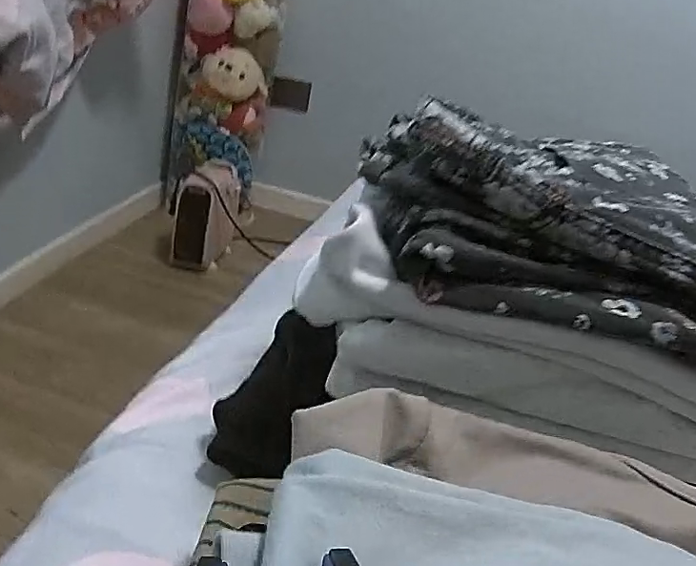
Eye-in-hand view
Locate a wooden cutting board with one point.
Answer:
I can't find the wooden cutting board in this picture.
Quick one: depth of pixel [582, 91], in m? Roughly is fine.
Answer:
about 1.8 m
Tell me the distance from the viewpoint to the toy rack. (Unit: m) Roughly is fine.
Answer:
about 1.7 m
